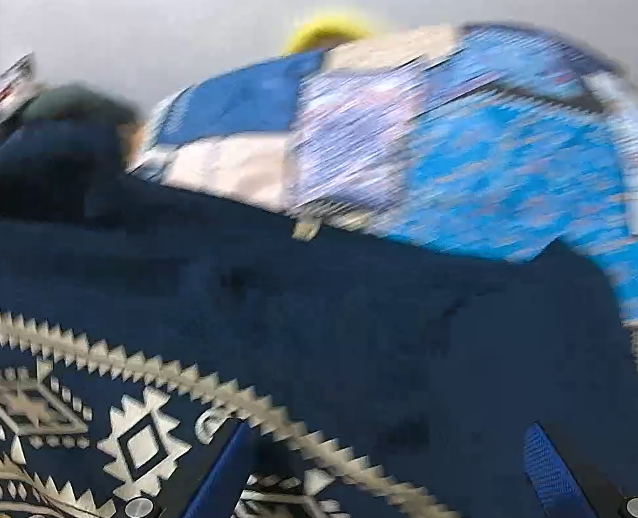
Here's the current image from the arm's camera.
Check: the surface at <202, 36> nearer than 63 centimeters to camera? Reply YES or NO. NO
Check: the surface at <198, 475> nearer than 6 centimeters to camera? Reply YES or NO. NO
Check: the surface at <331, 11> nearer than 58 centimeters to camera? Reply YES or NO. NO
